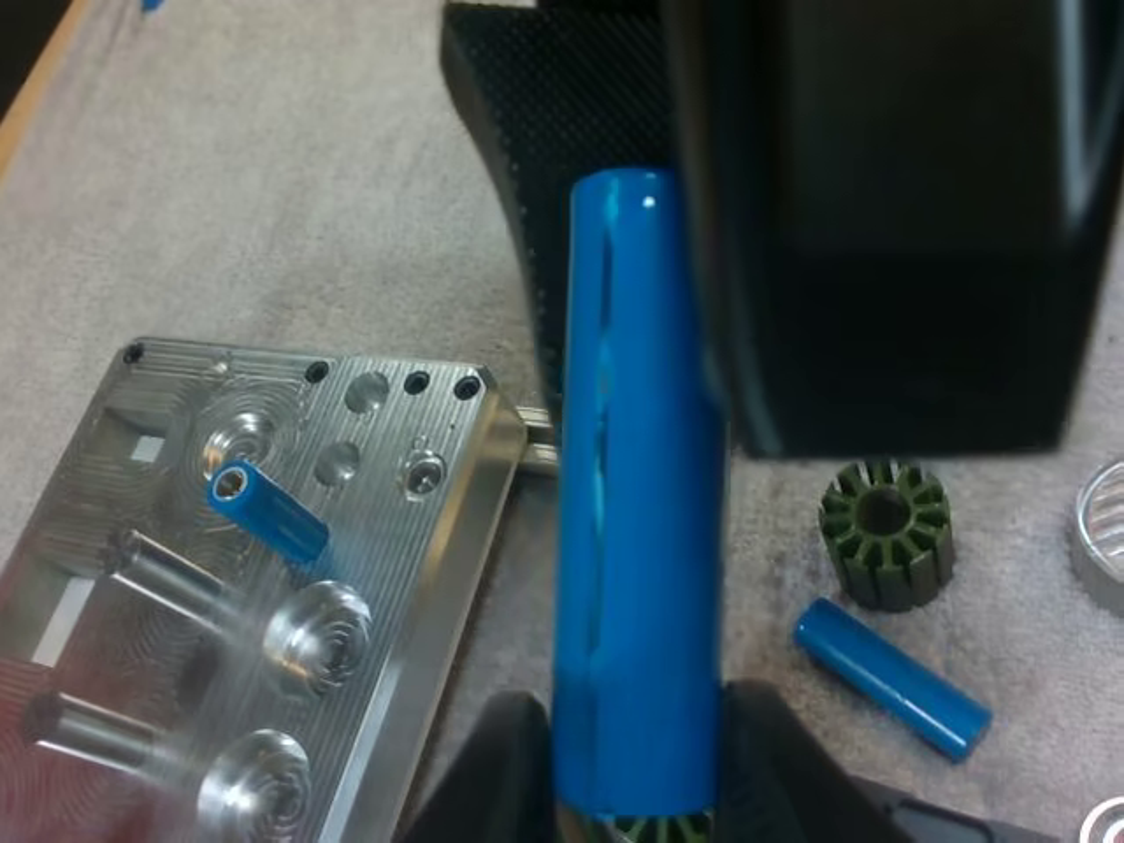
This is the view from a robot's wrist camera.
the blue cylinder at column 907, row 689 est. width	1.6 cm
